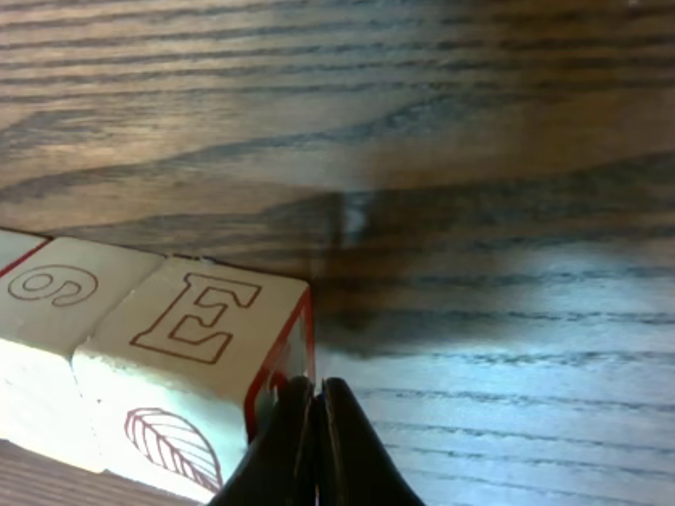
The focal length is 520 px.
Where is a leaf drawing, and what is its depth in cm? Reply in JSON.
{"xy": [166, 439], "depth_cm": 8.5}
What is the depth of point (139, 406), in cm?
8.3
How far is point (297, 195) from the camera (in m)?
0.09
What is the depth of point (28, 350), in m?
0.09
